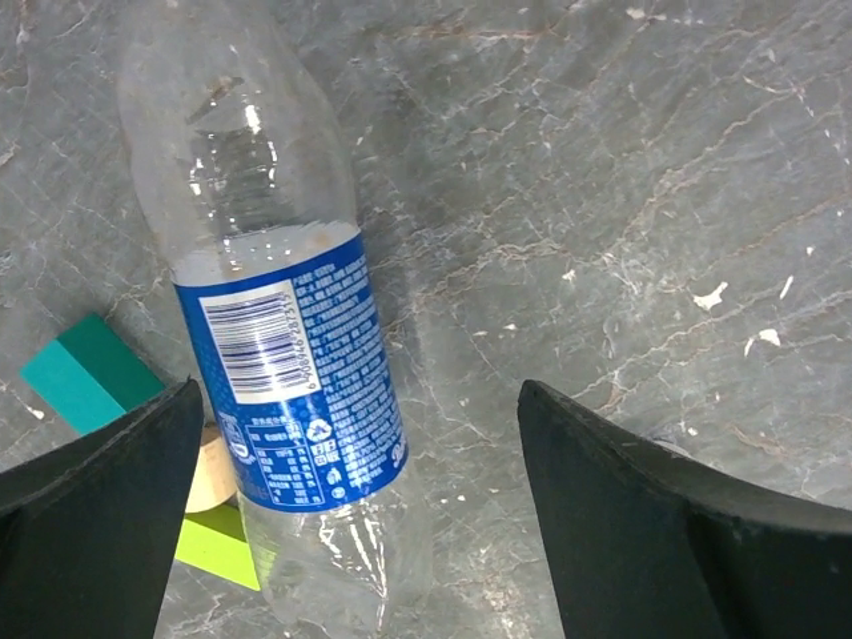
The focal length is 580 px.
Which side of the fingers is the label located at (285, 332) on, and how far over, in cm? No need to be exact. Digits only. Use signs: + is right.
-2
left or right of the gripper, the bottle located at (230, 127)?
left
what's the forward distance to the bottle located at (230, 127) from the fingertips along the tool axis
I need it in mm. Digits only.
46
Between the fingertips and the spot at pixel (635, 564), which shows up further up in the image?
the fingertips
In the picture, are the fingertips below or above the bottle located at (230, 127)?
below
